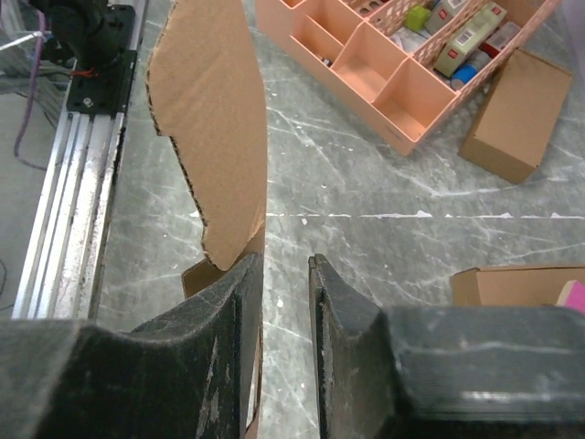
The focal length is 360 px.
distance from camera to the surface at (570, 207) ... 51.1 cm
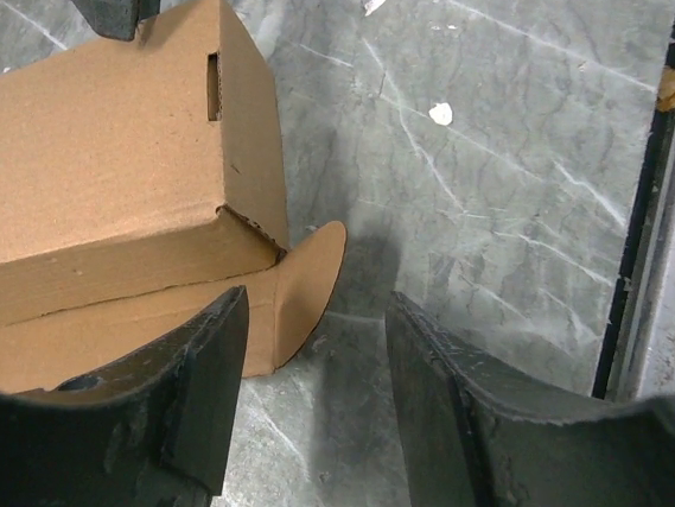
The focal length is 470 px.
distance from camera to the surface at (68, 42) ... 27.1 cm
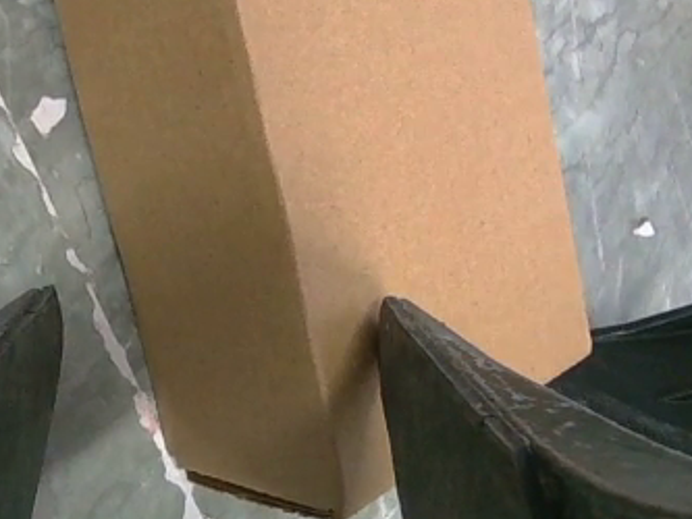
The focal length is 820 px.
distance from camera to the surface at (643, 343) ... 24.3 cm
